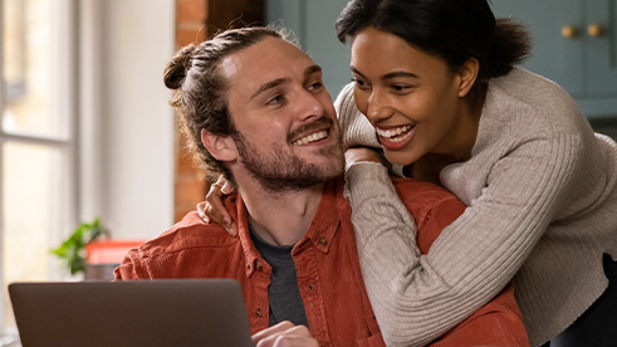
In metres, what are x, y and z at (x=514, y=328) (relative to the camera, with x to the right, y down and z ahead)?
(0.28, 0.21, 1.64)

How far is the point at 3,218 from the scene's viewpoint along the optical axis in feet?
11.9

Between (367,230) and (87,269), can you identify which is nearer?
(367,230)

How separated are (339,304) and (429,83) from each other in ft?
1.24

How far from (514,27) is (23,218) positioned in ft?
6.84

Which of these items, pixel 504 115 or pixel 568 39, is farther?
pixel 568 39

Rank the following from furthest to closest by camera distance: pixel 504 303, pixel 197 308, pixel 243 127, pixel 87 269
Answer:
pixel 87 269
pixel 243 127
pixel 504 303
pixel 197 308

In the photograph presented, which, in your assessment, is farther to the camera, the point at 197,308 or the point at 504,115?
the point at 504,115

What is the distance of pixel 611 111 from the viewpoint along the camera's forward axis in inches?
144

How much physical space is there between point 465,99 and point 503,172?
0.72 ft

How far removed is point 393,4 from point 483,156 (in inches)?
10.9

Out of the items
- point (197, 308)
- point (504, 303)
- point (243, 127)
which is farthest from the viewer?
point (243, 127)

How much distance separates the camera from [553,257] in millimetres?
2187

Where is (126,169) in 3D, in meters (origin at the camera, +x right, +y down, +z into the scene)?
(-0.58, -0.01, 3.94)

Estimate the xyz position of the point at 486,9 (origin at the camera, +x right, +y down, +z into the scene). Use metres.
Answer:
(0.28, -0.26, 1.96)

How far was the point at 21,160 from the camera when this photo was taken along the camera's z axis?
3738 millimetres

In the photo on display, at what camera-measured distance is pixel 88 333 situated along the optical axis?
1326 mm

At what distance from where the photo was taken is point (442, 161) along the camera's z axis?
2.13m

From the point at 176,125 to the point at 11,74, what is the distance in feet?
1.70

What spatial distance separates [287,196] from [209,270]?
175mm

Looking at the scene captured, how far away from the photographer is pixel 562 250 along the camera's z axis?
2187mm

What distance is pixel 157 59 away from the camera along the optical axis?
392 centimetres

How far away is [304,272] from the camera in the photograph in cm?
182
